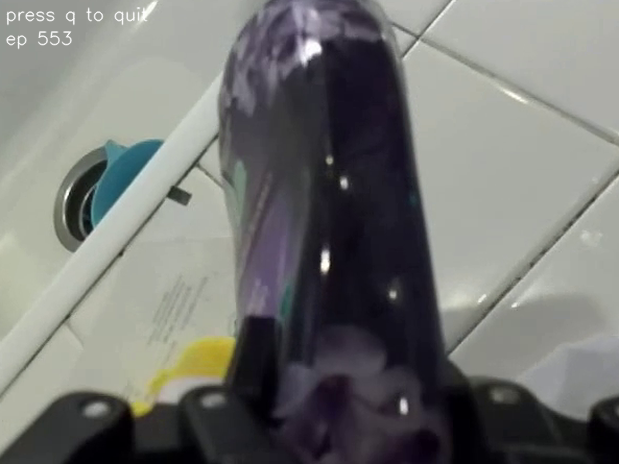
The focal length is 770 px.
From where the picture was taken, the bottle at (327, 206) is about 150 mm away.
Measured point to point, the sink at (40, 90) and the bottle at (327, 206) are 689 mm apart.
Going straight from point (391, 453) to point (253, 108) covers 82 mm.
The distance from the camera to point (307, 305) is 144 mm.
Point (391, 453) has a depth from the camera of 135 mm.
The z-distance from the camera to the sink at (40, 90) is 764 mm.
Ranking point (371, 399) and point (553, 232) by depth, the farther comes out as point (553, 232).
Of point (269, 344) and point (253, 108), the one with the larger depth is point (253, 108).
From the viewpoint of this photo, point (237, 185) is 180 mm away.
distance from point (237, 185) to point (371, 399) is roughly 65 mm
